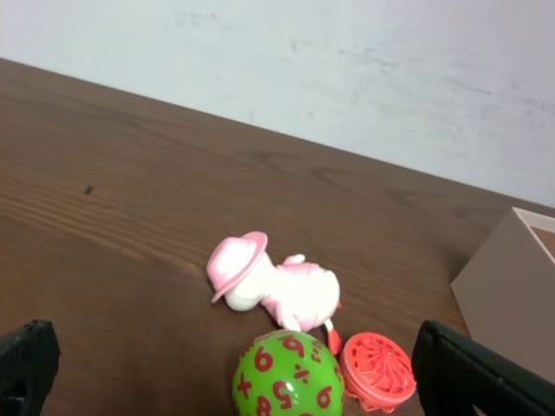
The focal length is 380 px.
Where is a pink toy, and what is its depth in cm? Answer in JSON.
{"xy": [294, 288], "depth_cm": 28.7}
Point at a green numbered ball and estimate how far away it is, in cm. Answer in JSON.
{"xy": [287, 383], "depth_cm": 19.9}
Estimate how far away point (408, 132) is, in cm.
57.1
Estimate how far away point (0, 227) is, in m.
0.327
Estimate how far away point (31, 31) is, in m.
0.590
